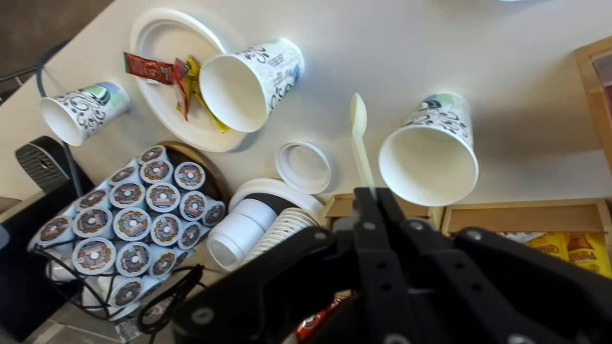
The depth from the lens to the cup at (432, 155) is 40.3 cm.
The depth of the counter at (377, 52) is 40.0 cm.
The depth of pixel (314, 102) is 47.4 cm.
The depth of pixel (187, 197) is 59.1 cm.
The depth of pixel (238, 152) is 59.8 cm.
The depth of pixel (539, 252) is 11.2 cm.
